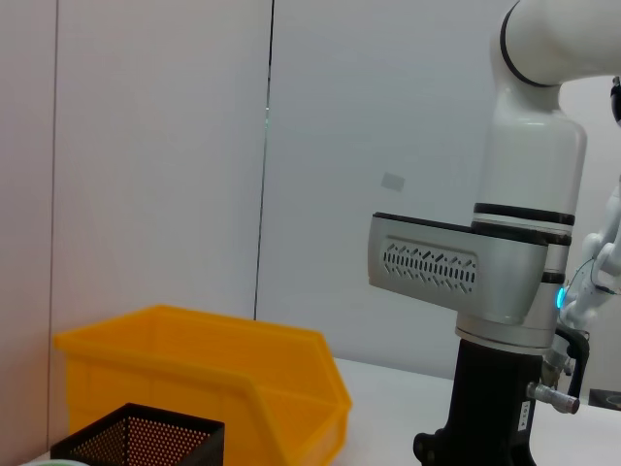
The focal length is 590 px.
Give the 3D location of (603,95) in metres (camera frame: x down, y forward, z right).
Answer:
(-0.552, 2.351, 1.178)

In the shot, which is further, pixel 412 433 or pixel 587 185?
pixel 587 185

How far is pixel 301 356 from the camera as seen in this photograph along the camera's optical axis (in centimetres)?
54.0

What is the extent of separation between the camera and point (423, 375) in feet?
2.651

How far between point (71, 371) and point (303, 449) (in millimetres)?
198

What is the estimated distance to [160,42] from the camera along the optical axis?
0.639 metres

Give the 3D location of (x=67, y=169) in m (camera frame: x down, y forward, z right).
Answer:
(-0.059, 0.535, -0.212)

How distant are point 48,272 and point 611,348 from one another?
237.3 centimetres

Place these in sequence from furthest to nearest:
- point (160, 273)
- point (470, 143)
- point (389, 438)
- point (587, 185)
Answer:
point (587, 185) → point (470, 143) → point (160, 273) → point (389, 438)

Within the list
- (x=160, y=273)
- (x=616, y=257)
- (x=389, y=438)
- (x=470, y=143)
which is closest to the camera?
(x=389, y=438)

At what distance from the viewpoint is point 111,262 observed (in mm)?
600

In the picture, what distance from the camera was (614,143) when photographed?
7.699ft

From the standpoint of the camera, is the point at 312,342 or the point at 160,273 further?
the point at 160,273

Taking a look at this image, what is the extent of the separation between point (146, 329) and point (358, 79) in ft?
1.532

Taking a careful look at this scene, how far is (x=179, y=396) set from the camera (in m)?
0.445

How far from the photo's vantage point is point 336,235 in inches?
33.94

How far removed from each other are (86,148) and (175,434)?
0.299 metres

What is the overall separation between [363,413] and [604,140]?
6.930 feet

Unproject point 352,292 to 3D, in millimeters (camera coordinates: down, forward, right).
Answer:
(84, 860, 71)

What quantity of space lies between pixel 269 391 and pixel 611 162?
2237 millimetres

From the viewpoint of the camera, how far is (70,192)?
540 mm

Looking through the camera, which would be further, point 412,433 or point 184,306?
point 184,306

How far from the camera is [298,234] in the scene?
34.69 inches
